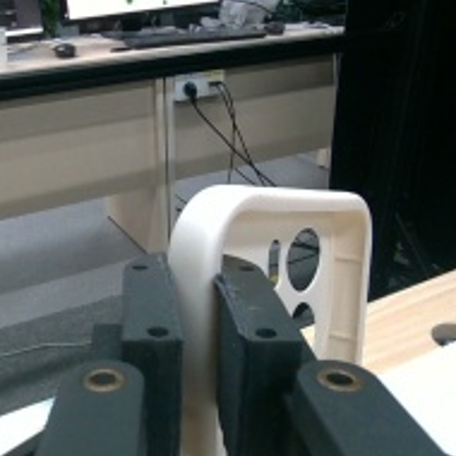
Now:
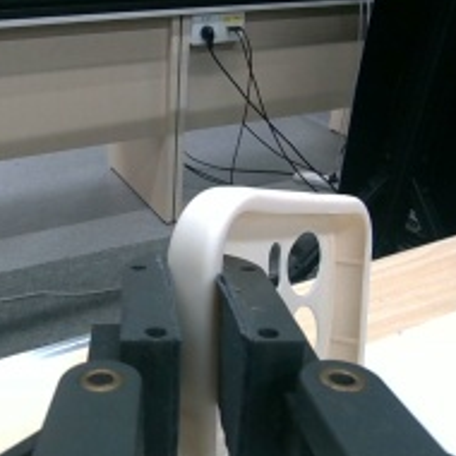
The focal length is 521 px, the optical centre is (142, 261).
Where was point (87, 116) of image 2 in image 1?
[81, 173]
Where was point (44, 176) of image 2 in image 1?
[43, 228]
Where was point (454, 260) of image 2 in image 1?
[412, 310]
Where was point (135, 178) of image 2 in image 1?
[131, 226]
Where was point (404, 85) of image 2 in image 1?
[378, 128]
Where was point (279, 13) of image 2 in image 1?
[257, 66]
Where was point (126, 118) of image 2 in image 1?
[118, 172]
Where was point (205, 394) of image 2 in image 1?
moved
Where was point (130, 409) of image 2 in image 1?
on the gripper
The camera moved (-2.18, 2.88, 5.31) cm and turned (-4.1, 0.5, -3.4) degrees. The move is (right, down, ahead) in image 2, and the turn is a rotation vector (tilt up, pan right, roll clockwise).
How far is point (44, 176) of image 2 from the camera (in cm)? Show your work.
In image 1: (43, 228)
Lens distortion: small
Corrected for the turn = (43, 228) rotated by (4.1, -0.5, 3.4) degrees = (41, 184)
Disparity in y = 184 - 176 = 8 px, too small to triangulate
Depth by eye ≈ 213.9 cm
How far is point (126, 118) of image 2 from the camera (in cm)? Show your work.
In image 1: (118, 172)
Lens distortion: small
Corrected for the turn = (118, 172) rotated by (4.1, -0.5, 3.4) degrees = (120, 132)
Disparity in y = 132 - 118 = 14 px
Pixels from centre = 132 - 261 = -129 px
Depth = (focal length × move down - pixels from centre × move ahead) / disparity = (521 × 2.88 - (-129) × 5.31) / 14 = (1500.48 - (-684.99)) / 14 = 2185.47 / 14 = 156.1 cm
